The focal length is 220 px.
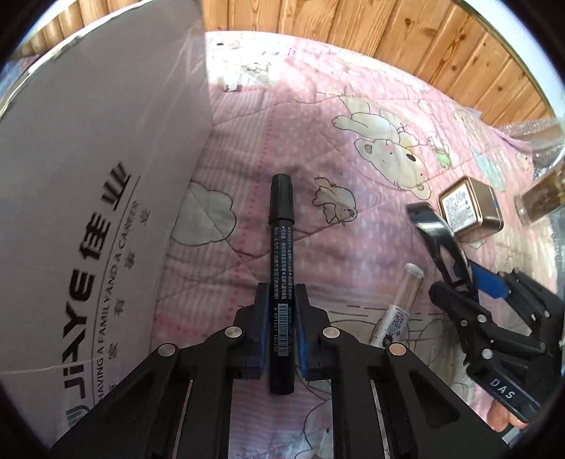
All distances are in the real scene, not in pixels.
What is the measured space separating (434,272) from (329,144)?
0.450 ft

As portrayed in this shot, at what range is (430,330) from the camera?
12.4 cm

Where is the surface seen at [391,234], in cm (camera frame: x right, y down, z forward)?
(8.4, 0.1, 14.7)

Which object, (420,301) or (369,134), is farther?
(369,134)

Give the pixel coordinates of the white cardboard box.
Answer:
(88, 177)

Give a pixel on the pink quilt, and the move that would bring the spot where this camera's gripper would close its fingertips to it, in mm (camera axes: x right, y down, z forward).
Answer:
(318, 124), offset (35, -134, 46)

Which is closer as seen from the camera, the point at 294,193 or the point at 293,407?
the point at 293,407

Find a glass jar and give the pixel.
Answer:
(540, 201)

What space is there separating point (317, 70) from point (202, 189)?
0.217 metres

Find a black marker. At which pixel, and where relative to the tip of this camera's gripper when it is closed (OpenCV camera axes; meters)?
(281, 212), offset (0.001, -0.048, 0.000)

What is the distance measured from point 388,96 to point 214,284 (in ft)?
0.973

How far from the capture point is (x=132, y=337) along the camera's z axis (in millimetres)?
81

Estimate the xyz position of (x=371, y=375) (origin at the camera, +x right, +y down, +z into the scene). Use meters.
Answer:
(0.034, 0.053, 0.064)

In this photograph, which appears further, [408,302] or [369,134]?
[369,134]

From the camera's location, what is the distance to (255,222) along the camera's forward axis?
0.138 m

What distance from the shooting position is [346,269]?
13.4 cm

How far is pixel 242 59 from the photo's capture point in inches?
8.35

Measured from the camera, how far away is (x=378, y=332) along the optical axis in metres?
0.120

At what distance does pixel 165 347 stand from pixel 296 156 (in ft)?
0.493

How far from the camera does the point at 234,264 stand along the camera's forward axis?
0.128m

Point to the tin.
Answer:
(470, 208)

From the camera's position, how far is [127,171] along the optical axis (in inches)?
2.60
